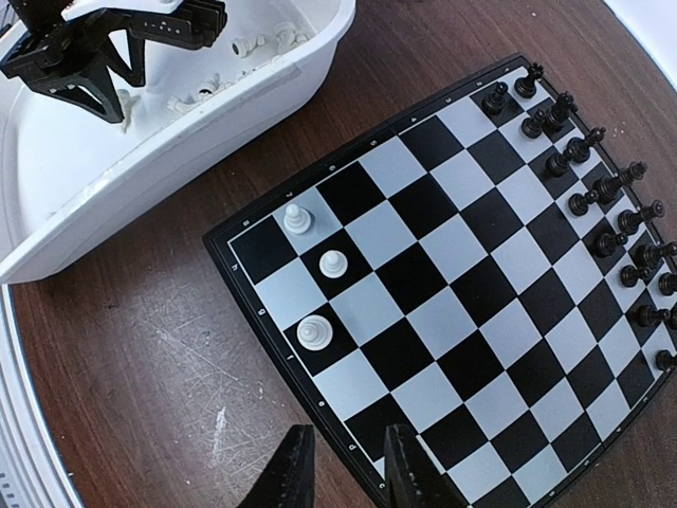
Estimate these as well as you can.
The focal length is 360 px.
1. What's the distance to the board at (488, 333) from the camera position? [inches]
7.7
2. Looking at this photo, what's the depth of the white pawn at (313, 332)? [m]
0.193
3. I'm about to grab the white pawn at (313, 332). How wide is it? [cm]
1.9
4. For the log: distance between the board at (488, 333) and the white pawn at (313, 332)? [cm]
10.1
